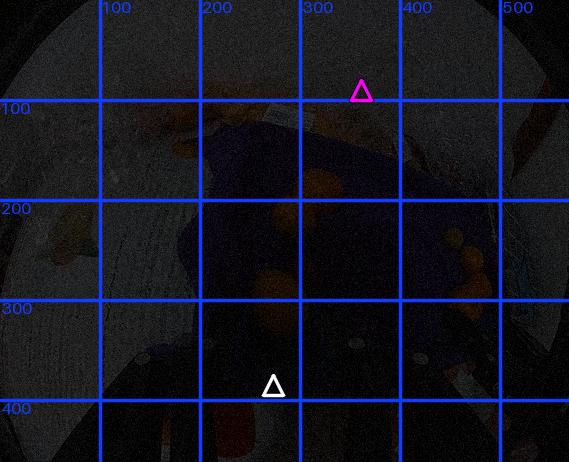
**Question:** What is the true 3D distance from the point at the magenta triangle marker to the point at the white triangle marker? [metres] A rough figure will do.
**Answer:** 0.34

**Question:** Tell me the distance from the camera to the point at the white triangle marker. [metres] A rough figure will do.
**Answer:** 0.09

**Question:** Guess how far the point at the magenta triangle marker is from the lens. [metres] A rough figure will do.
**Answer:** 0.23

